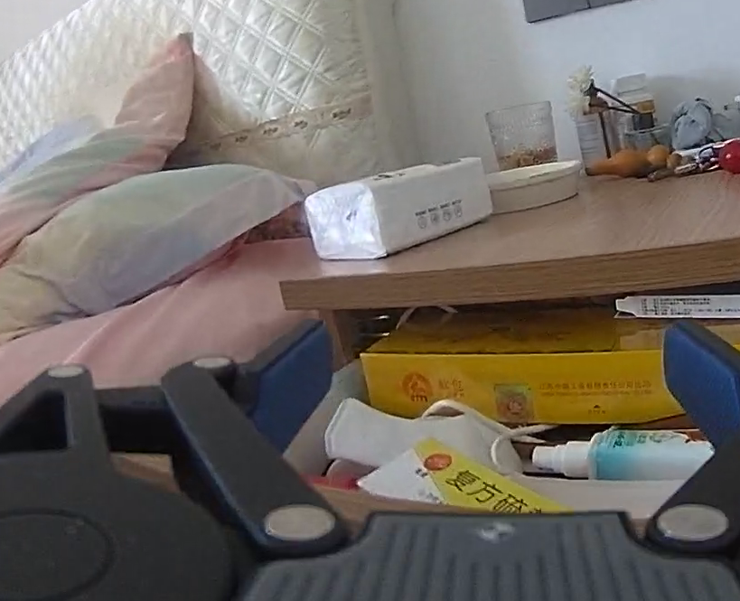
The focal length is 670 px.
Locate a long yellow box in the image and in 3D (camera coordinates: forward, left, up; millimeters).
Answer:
(560,379), at (395, -113, -50)

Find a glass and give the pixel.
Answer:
[519, 135]

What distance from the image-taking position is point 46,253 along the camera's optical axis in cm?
59.8

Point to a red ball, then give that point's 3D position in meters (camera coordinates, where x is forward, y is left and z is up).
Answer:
[736, 155], at (0.491, -0.304, 0.114)

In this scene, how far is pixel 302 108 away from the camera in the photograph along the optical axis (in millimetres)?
823

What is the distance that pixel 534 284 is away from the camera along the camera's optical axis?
38.3cm

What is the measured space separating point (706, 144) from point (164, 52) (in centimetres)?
75.0

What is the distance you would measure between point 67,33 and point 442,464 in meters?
1.173

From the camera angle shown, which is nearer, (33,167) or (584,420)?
(584,420)

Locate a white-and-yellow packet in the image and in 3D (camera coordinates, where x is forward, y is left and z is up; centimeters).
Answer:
[479,483], at (32.0, -5.0, -9.1)

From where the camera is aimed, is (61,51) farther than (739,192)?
Yes

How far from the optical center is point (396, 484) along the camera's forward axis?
1.104 ft

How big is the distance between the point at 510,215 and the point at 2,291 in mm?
479

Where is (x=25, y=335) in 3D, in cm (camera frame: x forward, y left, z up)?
(54.2, 30.7, -4.4)

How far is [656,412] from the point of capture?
370mm

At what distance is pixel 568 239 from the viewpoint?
0.415 meters

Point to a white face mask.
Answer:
(425,428)

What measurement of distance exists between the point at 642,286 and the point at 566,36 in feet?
1.685

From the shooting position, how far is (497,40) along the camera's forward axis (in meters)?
0.794

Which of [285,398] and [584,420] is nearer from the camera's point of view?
[285,398]

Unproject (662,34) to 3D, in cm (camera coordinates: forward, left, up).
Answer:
(67.9, -33.5, 30.3)

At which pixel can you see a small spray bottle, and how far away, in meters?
(623,457), 0.339 meters

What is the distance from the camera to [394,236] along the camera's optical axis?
0.496 m
